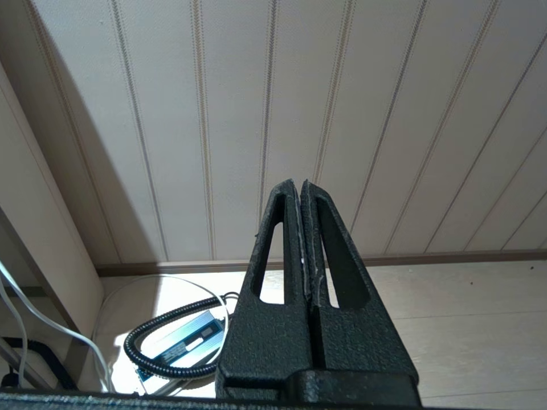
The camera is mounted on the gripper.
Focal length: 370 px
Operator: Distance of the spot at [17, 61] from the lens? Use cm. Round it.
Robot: 57
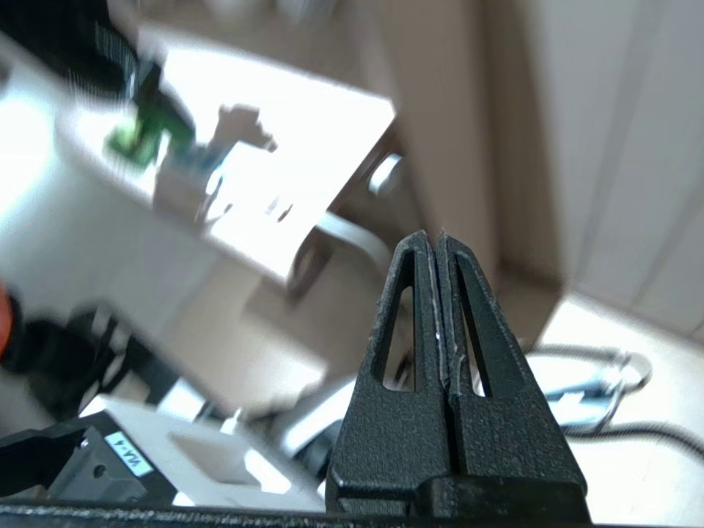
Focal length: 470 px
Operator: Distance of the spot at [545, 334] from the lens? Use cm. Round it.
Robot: 104
